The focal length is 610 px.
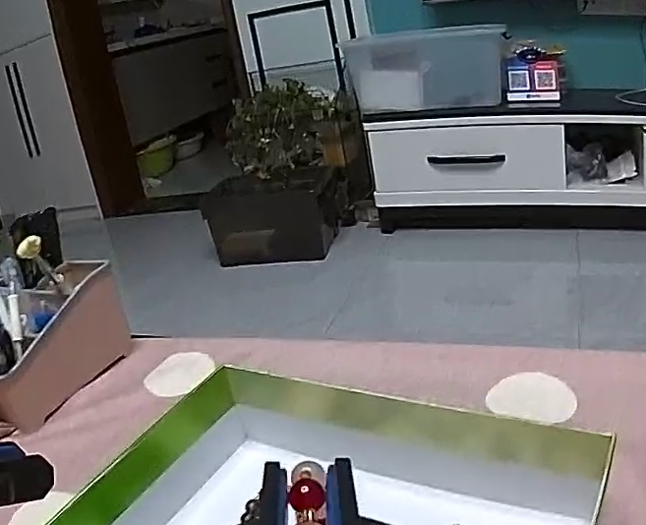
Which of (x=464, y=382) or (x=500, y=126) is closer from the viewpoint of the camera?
(x=464, y=382)

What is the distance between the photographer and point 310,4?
6.599ft

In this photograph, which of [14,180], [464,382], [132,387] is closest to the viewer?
[464,382]

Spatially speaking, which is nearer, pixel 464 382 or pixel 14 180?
pixel 464 382

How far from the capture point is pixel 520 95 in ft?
5.623

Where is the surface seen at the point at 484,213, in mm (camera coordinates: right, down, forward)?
(504, -158, 1854)

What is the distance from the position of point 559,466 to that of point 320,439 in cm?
16.9

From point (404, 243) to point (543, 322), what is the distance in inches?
24.90

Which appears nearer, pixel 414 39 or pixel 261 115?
pixel 414 39

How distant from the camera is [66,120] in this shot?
262.5 cm

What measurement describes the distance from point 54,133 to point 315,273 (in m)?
1.686

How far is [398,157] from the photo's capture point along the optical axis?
1.833m

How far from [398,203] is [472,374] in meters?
1.450

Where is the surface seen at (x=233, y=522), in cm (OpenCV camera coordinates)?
(-6.0, 17.4, 37.9)

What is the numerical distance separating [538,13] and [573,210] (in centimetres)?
66.4

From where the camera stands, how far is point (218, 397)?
42.7 centimetres

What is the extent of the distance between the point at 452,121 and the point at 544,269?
19.89 inches

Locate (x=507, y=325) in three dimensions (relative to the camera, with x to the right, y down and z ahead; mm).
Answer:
(433, 143, 1368)

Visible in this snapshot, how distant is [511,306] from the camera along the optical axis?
144.4cm

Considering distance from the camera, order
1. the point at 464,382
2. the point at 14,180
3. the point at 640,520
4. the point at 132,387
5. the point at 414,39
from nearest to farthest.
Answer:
the point at 640,520, the point at 464,382, the point at 132,387, the point at 414,39, the point at 14,180

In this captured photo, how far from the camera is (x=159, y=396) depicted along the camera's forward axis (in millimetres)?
539

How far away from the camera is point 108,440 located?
0.487 metres

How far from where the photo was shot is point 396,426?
1.214 feet
